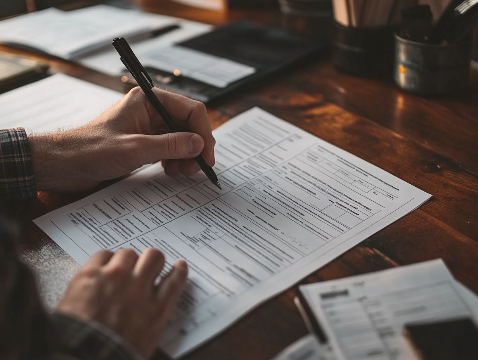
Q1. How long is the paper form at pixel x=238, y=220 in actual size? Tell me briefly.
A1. Roughly 28.0 centimeters at its longest.

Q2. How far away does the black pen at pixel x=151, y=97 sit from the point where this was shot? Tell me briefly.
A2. Roughly 63.2 centimeters.

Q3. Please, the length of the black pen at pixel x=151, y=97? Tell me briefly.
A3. Around 14.9 centimeters, longest side.

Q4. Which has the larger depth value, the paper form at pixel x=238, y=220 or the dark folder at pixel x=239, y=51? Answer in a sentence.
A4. The dark folder sits farther back.

